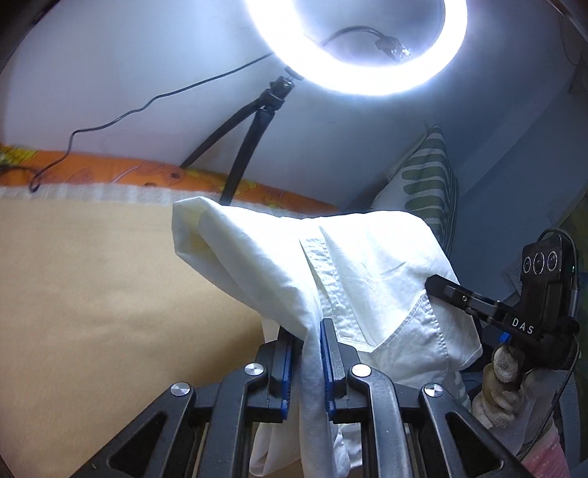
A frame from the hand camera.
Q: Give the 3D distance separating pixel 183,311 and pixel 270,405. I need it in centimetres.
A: roughly 15.2 cm
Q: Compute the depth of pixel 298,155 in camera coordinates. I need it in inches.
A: 18.3 in, roughly.
